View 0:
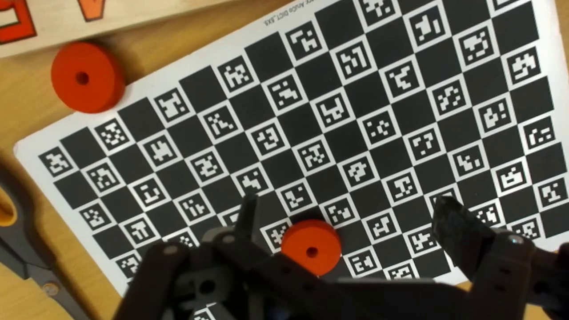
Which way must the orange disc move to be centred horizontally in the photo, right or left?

right

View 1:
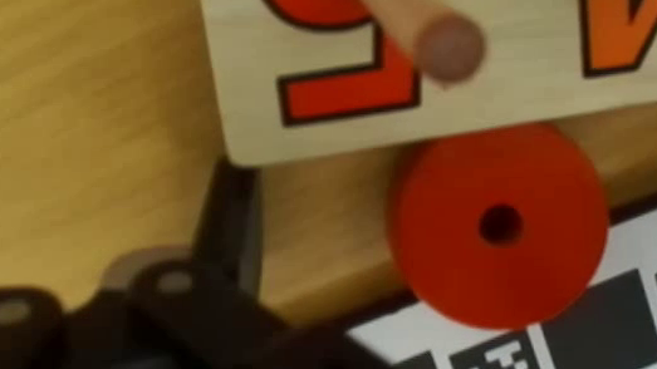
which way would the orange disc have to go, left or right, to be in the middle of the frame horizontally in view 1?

left

